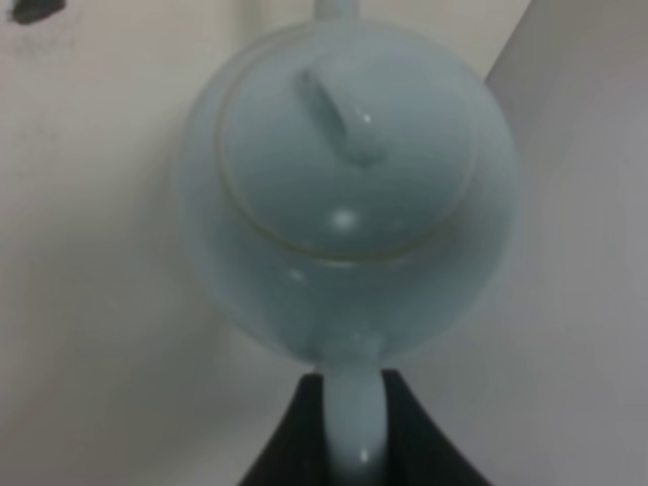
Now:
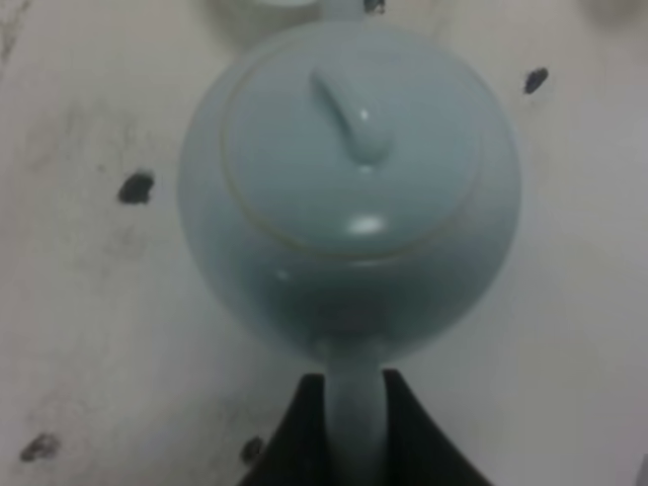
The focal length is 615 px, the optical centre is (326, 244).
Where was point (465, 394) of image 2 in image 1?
out of view
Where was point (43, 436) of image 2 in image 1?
out of view
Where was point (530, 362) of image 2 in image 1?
[18, 423]
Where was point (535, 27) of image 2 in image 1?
out of view
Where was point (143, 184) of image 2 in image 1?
out of view
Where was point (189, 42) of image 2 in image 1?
out of view
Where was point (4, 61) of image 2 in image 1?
out of view
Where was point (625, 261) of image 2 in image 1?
[202, 295]
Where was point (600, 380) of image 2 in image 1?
[151, 441]
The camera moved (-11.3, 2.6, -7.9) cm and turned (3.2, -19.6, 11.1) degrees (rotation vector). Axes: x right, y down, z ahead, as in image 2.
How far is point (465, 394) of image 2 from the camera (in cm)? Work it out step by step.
Same point in image 1: out of view, so can't triangulate
Depth ≈ 28.4 cm
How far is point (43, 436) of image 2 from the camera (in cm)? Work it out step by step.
Same point in image 1: out of view, so can't triangulate
Depth ≈ 19.4 cm
